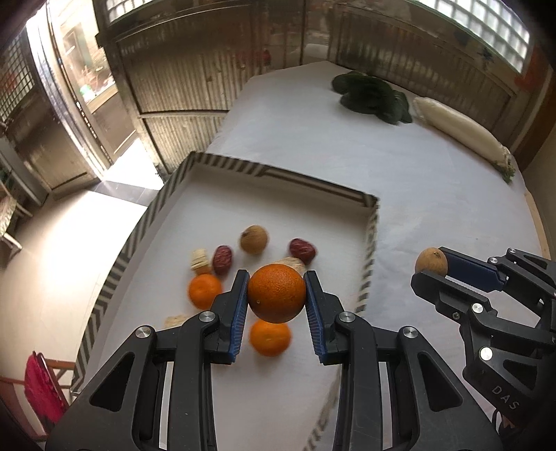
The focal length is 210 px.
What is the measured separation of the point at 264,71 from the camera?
1.755ft

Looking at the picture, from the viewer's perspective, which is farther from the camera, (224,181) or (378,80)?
(378,80)

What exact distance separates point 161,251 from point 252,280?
0.149m

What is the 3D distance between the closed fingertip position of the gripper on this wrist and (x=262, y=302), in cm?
3.2

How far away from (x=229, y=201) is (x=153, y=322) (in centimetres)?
15.5

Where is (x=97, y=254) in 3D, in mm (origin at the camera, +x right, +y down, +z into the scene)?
(-1162, 184, 1031)

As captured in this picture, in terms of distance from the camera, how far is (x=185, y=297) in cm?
18.3

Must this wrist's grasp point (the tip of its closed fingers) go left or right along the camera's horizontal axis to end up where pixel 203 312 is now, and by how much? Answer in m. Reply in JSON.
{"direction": "left", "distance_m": 0.029}

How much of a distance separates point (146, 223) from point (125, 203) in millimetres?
1386

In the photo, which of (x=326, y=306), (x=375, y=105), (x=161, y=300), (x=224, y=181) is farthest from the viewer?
(x=375, y=105)

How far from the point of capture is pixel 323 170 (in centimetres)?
26.5

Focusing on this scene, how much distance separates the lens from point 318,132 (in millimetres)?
308

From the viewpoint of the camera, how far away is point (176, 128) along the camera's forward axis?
82.9 centimetres

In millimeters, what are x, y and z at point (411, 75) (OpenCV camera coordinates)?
(388, -428, 399)

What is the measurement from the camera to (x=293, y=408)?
0.436ft

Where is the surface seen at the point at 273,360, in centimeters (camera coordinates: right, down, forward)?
(-0.1, 11.3, 15.6)

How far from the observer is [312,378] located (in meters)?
0.147

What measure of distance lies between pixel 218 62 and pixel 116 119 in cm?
146.3

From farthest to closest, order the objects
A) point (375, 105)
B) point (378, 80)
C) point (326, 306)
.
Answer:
point (375, 105) > point (378, 80) > point (326, 306)

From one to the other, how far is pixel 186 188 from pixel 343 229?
190 mm

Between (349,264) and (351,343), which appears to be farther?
(349,264)

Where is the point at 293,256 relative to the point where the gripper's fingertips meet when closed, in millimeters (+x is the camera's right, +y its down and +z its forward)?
(17, -7, 64)

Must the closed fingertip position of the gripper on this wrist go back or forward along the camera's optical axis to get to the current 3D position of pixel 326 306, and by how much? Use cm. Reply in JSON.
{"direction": "back", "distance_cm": 4.4}

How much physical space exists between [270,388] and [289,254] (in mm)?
125

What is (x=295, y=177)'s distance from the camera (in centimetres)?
21.9

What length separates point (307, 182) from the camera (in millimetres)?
218

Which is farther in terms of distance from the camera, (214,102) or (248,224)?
(214,102)
